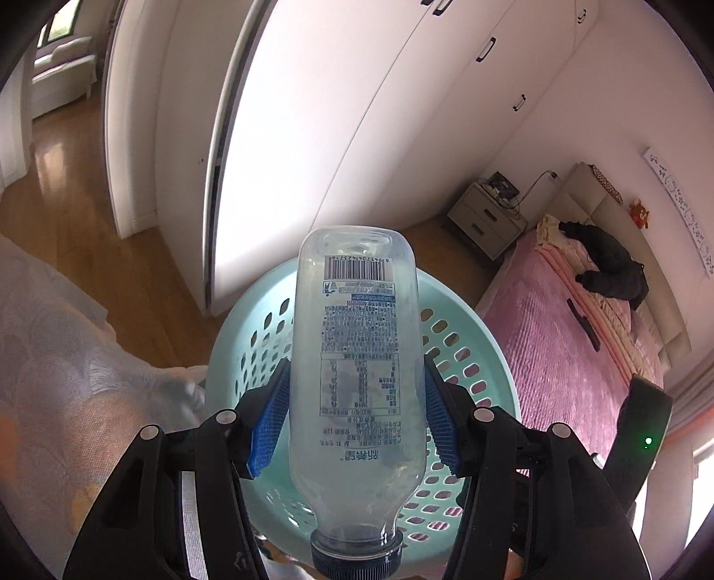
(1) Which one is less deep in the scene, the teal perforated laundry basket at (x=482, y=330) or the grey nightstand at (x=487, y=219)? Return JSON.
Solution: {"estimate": "teal perforated laundry basket"}
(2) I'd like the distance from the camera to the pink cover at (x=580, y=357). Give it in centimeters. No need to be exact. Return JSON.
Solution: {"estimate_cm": 76}
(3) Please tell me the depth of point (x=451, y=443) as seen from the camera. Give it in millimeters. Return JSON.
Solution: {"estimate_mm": 72}
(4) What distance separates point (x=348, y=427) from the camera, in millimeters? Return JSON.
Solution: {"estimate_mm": 98}
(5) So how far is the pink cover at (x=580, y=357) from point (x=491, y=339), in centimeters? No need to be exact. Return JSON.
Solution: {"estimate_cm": 89}
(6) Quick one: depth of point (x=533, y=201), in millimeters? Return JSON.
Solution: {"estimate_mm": 1663}
